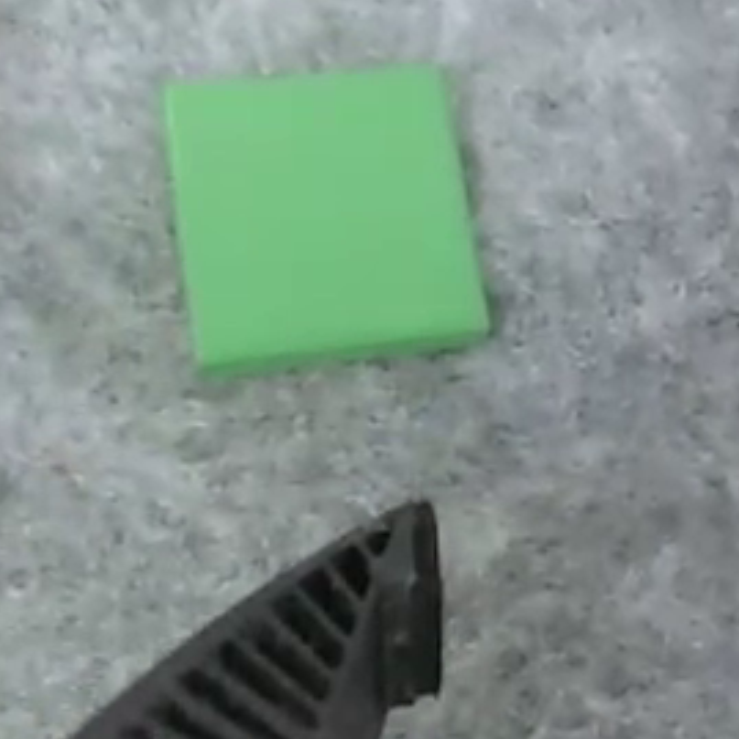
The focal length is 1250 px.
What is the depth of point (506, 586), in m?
0.154
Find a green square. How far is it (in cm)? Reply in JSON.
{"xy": [322, 221], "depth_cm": 15.3}
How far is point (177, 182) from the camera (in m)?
0.152
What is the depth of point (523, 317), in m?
0.163
